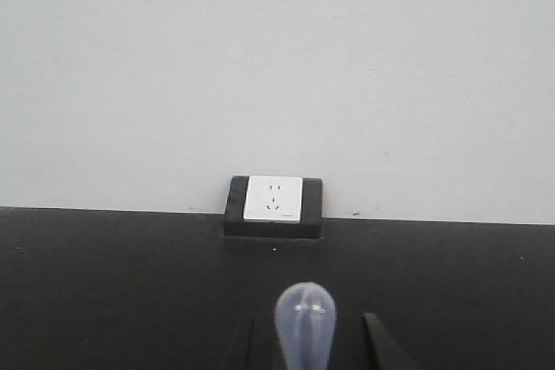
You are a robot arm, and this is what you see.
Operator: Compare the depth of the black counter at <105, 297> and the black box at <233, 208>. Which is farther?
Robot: the black box
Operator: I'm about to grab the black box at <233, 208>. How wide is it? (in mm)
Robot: 149 mm
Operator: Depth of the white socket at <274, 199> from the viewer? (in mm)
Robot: 778 mm
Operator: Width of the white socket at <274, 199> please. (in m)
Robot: 0.09 m
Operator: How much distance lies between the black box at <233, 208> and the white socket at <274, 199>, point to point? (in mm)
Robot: 64 mm
